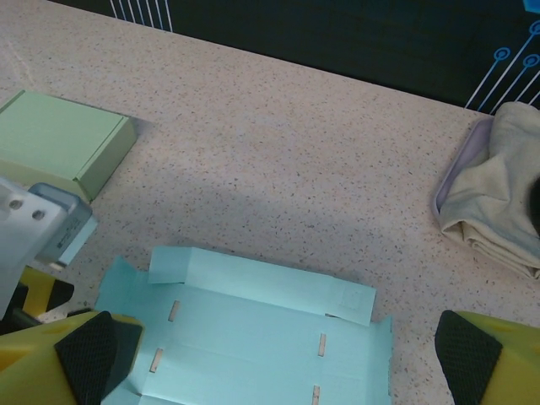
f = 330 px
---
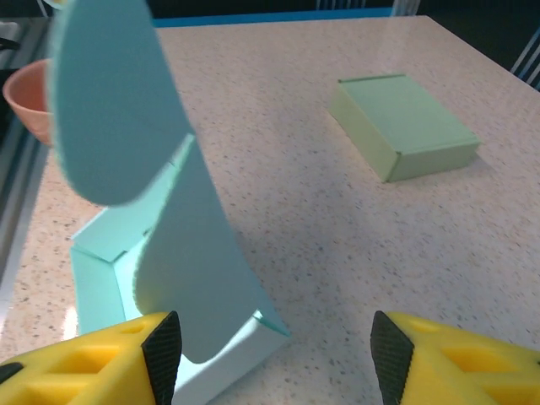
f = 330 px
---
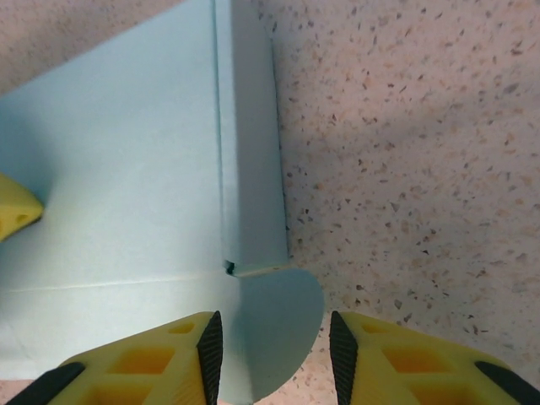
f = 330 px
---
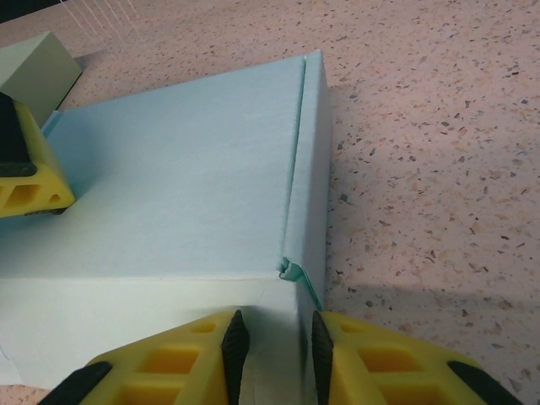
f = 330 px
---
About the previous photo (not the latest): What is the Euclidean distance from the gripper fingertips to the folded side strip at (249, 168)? approx. 5.3 centimetres
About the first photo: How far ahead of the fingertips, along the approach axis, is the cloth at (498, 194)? approx. 26.3 centimetres
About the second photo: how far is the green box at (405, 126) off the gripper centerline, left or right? right 14.6 centimetres
